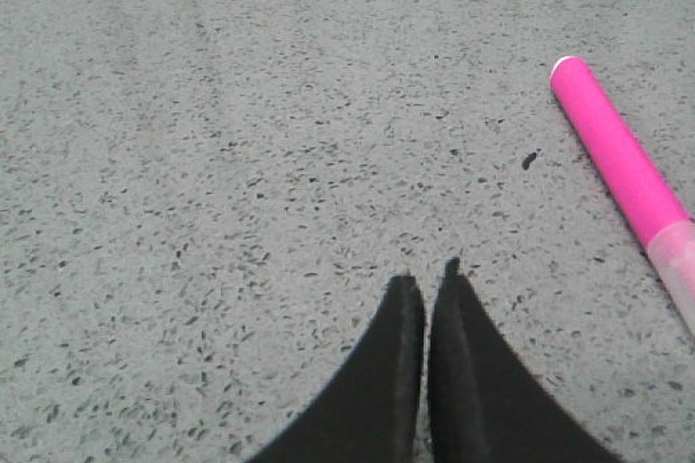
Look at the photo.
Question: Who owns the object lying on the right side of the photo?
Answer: I can't tell who owns it from the photo.

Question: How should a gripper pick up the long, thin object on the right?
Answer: Gently, across its narrow width.

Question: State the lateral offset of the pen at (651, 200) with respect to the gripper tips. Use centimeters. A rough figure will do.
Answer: 6 cm to the right

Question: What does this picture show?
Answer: A bright pink, pen-like stick with a pale translucent section lies on a grey speckled surface, with the dark tips of a gripper at the bottom edge.

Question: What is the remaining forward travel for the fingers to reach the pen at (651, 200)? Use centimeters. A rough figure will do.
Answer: about 7 cm

